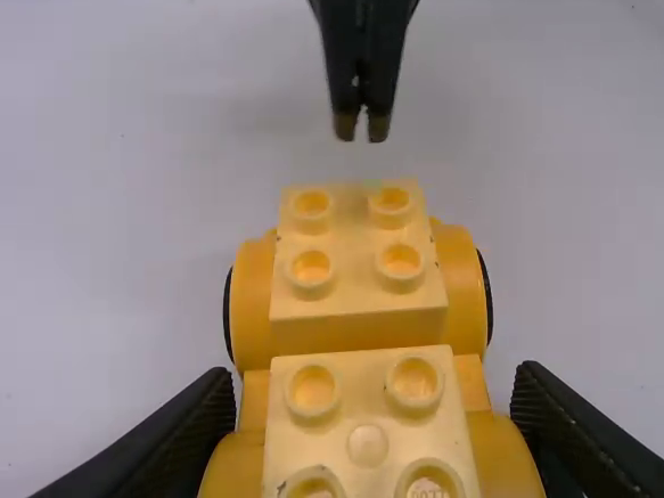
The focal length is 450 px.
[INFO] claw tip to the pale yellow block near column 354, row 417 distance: 1.1 inches
